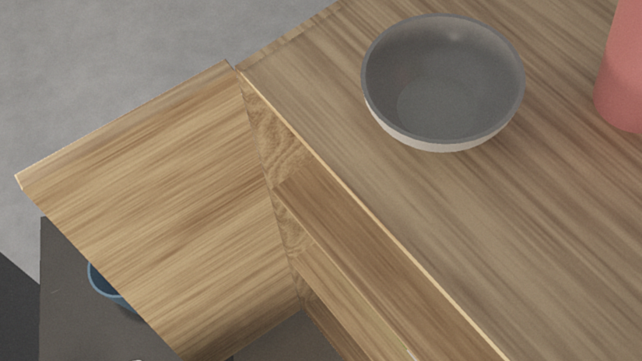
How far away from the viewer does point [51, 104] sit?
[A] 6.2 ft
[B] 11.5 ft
[A]

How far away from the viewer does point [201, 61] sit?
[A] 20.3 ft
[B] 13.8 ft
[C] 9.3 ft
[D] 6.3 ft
[D]

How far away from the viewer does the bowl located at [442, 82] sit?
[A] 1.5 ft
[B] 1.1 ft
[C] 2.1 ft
[A]

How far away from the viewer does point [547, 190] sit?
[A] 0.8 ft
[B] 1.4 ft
[B]

